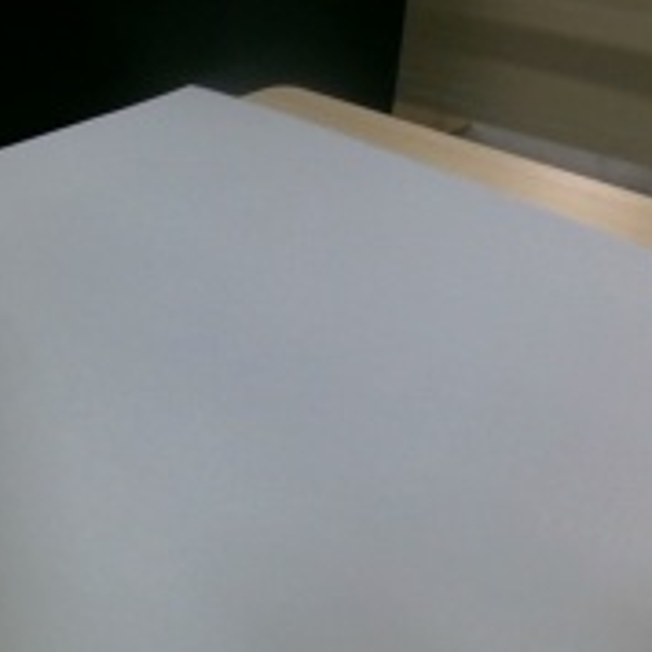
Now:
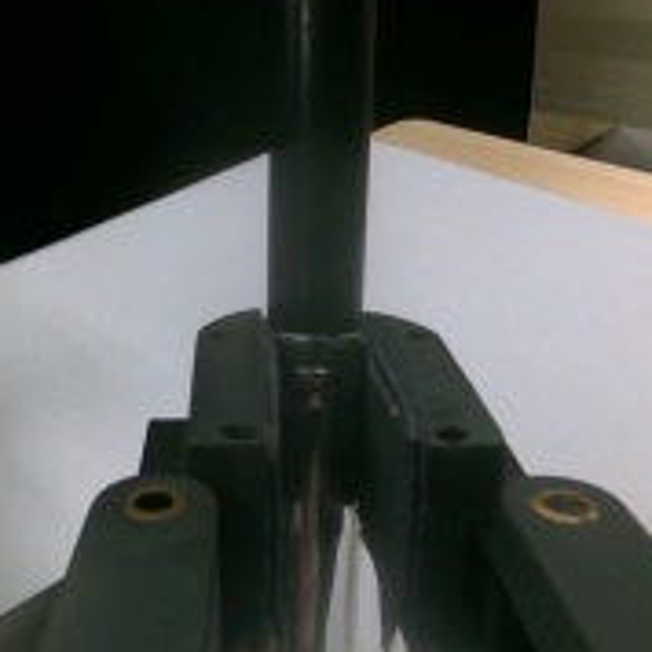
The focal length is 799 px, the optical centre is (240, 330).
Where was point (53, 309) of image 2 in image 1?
out of view
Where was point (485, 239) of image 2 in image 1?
[356, 202]
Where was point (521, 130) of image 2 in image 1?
[384, 116]
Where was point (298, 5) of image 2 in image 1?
moved
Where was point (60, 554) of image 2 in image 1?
out of view
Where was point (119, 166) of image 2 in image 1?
out of view
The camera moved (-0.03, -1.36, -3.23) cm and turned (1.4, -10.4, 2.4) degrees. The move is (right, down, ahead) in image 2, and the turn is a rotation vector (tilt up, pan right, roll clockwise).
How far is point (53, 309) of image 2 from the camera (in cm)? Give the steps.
Same point in image 1: out of view, so can't triangulate
Depth by eye ≈ 50.7 cm
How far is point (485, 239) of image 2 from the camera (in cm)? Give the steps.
Same point in image 1: (356, 202)
Lens distortion: small
Corrected for the turn = (356, 202) rotated by (-1.4, 10.4, -2.4) degrees = (504, 209)
Parallax in y = 209 - 239 = -30 px
Pixels from centre = 209 - 330 = -121 px
Depth = (focal length · move down - pixels from centre · move ahead) / parallax = (799 · (-1.36) - (-121) · (-3.23)) / (-30) = (-1086.64 - 390.83) / (-30) = -1477.47 / (-30) = 49.2 cm
